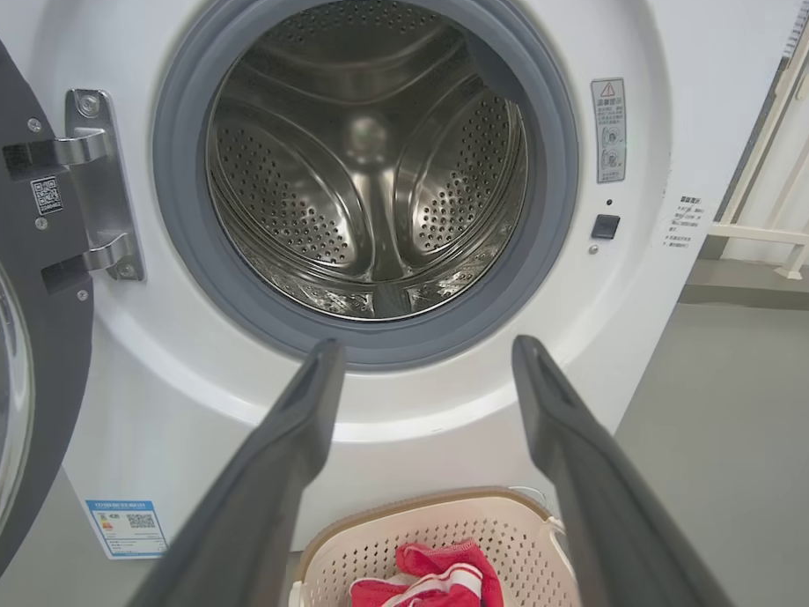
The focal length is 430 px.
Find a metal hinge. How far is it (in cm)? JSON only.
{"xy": [84, 151], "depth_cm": 29.0}
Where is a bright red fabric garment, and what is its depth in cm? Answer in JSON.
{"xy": [456, 583], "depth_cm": 43.5}
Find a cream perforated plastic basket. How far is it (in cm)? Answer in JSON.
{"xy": [491, 515], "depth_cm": 51.5}
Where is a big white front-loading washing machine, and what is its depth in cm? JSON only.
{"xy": [202, 92], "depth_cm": 30.1}
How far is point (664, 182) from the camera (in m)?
0.369
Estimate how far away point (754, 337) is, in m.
1.532
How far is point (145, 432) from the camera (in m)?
0.435
